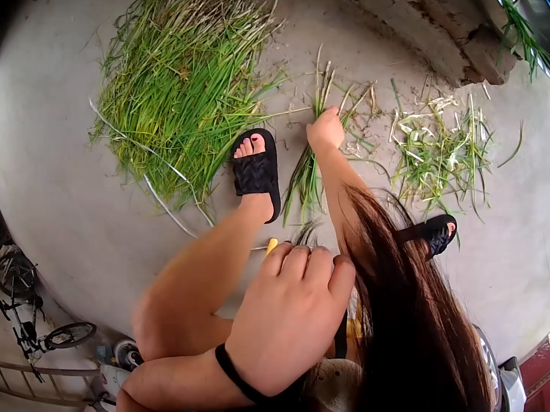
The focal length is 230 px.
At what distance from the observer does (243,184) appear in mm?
514

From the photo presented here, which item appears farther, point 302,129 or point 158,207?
point 158,207

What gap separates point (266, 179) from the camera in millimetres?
513

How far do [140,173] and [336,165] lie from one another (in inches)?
23.58

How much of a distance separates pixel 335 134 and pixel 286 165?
16.7cm

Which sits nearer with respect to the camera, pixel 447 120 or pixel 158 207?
pixel 447 120

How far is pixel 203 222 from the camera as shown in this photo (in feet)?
2.26

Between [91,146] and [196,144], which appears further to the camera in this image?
[91,146]

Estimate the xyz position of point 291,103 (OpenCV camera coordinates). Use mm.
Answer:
(39, -241, 498)

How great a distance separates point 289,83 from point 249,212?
1.027 ft

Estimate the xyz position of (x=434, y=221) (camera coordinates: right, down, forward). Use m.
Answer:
(0.482, 0.043, 0.567)

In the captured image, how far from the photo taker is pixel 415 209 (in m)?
0.57

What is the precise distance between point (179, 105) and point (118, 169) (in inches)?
14.66

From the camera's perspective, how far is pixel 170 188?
2.138 feet

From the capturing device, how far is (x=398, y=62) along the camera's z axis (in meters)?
0.40

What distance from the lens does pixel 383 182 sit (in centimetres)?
55.2

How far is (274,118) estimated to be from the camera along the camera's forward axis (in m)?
0.52

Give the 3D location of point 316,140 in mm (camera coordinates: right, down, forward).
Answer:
(81, -126, 427)

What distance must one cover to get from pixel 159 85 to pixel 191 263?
43.4 centimetres

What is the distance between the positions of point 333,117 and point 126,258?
101.3 centimetres

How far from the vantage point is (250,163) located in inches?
19.99
